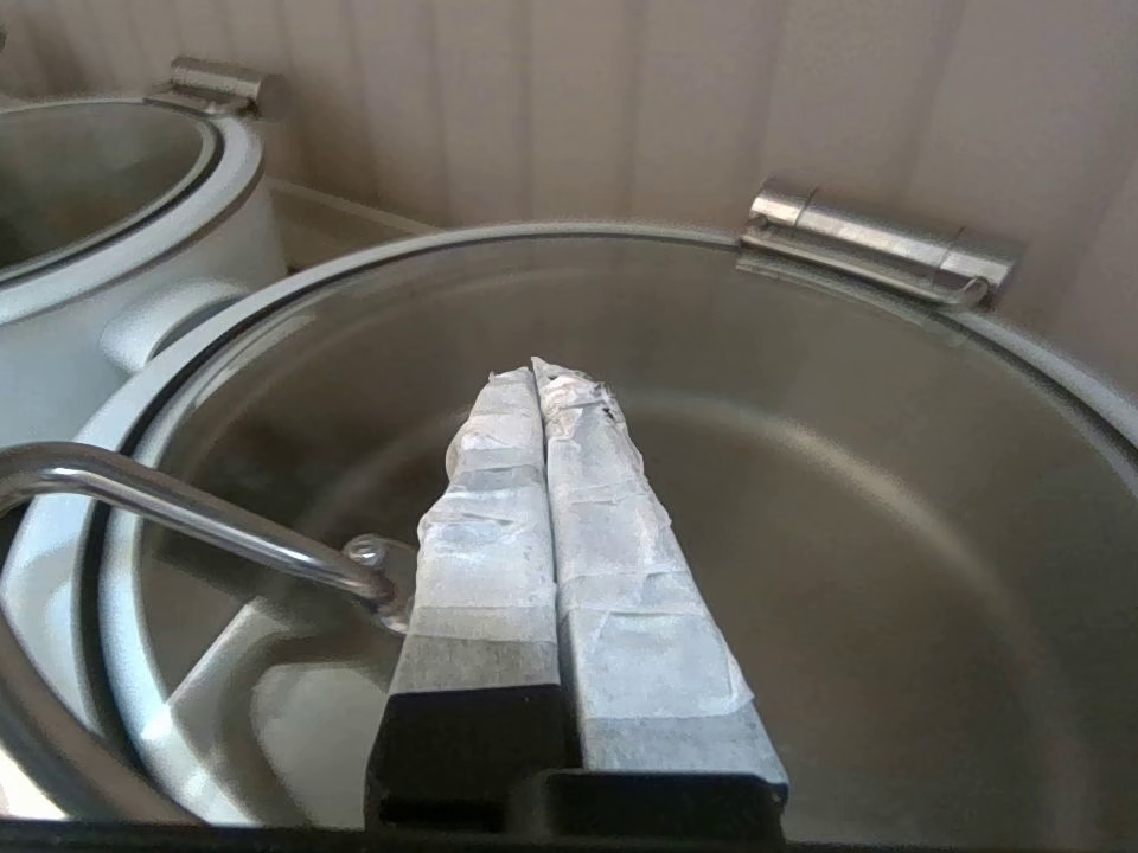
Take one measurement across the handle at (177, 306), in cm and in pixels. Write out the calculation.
Real size ~ 6.8 cm
Endpoints: (107, 356), (217, 279)
Apparent size = sqrt((217 - 107)**2 + (356 - 279)**2) = 134 px
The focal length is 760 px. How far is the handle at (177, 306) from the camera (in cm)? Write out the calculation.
Distance = focal length * real size / apparent size = 760 * 6.8 / 134 = 38.6 cm
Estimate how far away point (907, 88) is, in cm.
33.8
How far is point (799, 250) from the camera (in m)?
0.337
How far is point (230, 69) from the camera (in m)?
0.540
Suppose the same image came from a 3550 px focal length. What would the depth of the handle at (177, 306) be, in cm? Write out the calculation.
Distance = focal length * real size / apparent size = 3550 * 6.8 / 134 = 180.1 cm
